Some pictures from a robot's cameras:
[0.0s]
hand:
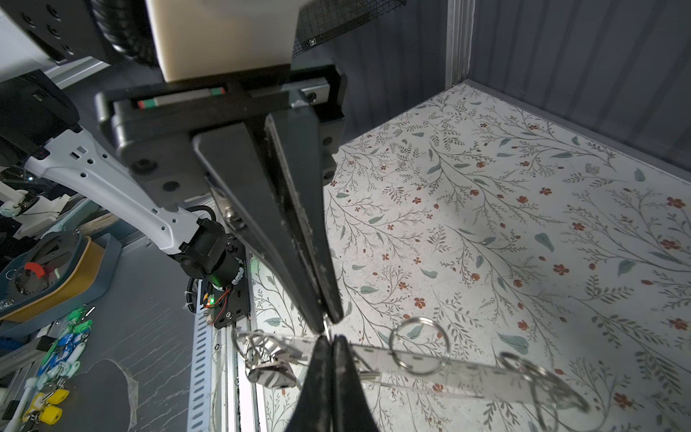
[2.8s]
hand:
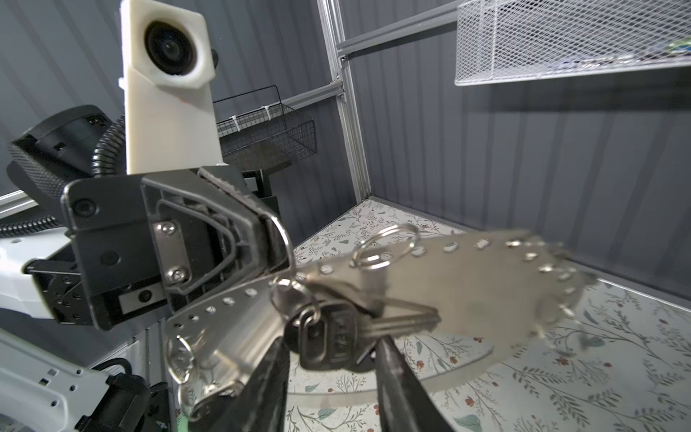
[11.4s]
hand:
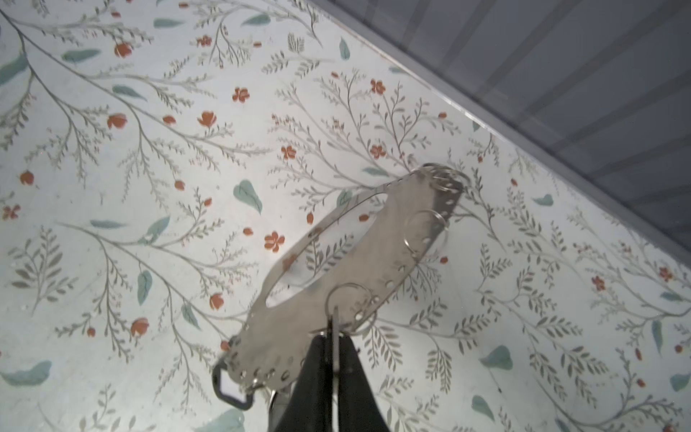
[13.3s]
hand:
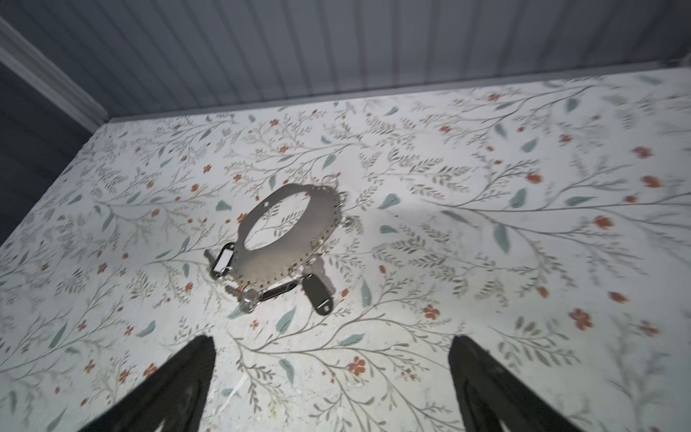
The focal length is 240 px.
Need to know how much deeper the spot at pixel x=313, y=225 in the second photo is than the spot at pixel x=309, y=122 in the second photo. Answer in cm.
by 28.7 cm
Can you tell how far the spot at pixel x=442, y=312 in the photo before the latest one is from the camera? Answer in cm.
The depth is 21.5 cm.
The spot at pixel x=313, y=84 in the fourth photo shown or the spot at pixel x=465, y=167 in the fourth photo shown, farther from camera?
It's the spot at pixel x=313, y=84 in the fourth photo shown.
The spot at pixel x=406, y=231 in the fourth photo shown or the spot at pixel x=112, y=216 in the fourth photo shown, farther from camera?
The spot at pixel x=112, y=216 in the fourth photo shown is further.
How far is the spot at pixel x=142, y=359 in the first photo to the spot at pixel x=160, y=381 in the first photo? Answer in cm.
~7.3 cm
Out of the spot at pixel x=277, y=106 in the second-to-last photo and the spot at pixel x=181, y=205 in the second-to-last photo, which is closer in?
Looks like the spot at pixel x=181, y=205 in the second-to-last photo.
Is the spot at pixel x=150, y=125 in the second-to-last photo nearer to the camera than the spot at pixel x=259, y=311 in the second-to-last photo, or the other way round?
The spot at pixel x=259, y=311 in the second-to-last photo sits closer.
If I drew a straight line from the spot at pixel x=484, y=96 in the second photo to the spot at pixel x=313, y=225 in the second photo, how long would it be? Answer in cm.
About 60.2 cm.
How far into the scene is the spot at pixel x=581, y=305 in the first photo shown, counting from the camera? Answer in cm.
That's 31.5 cm.
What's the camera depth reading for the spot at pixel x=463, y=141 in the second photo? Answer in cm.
The camera is 57.8 cm from the spot at pixel x=463, y=141 in the second photo.
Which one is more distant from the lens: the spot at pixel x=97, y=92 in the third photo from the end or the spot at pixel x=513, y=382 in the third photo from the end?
The spot at pixel x=97, y=92 in the third photo from the end, it's more distant.
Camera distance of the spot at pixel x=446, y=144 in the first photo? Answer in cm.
Around 56.9 cm.
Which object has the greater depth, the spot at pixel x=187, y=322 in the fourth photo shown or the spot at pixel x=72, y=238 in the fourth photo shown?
It would be the spot at pixel x=72, y=238 in the fourth photo shown.
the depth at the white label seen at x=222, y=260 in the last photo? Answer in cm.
That's 33.2 cm.
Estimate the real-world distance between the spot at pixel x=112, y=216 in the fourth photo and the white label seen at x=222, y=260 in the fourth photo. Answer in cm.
It's about 26.9 cm.
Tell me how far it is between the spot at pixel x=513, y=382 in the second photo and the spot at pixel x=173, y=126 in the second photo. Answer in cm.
Best guess: 50.0 cm.
